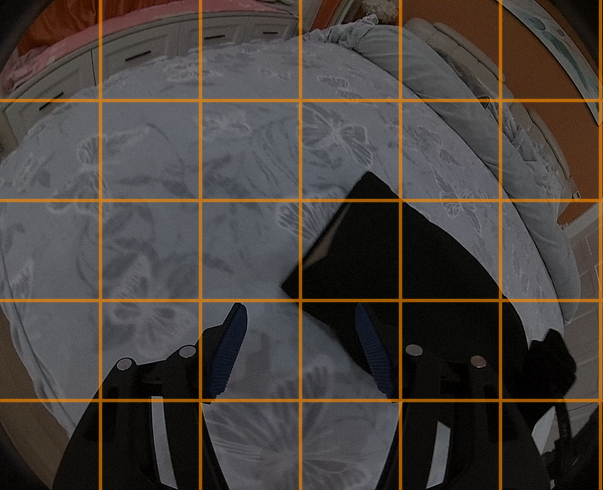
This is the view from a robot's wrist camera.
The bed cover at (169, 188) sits 18.2 centimeters from the camera.
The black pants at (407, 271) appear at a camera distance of 21.3 centimeters.
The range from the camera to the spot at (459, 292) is 22.3 centimeters.
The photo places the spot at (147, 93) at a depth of 22.4 centimeters.
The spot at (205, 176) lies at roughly 20.0 centimeters from the camera.
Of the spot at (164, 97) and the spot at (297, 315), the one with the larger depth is the spot at (164, 97).
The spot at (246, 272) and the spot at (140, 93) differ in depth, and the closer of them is the spot at (246, 272).
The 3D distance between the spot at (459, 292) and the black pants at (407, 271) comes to 8.7 centimeters.
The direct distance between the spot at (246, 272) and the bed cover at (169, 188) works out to 10.5 centimeters.
